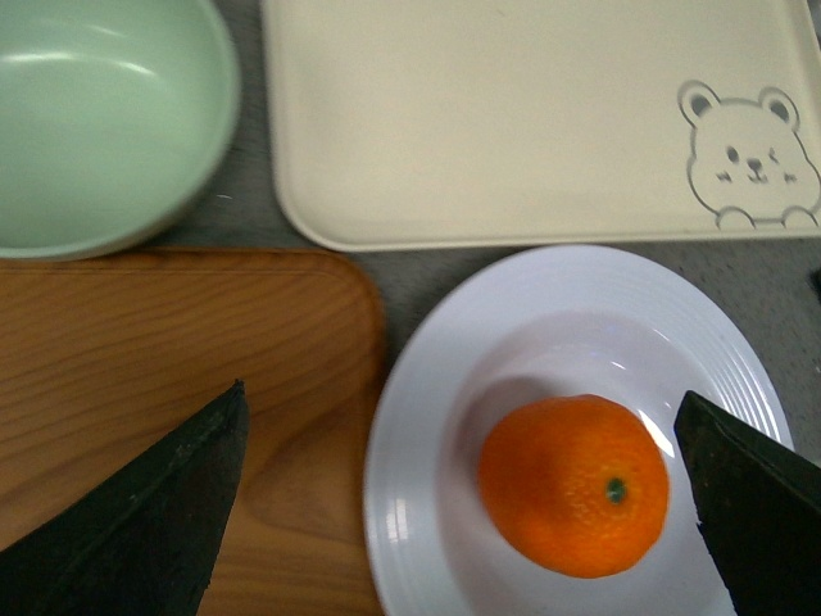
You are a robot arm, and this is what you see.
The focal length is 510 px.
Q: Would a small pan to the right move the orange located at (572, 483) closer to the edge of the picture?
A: no
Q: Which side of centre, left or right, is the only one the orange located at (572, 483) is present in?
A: right
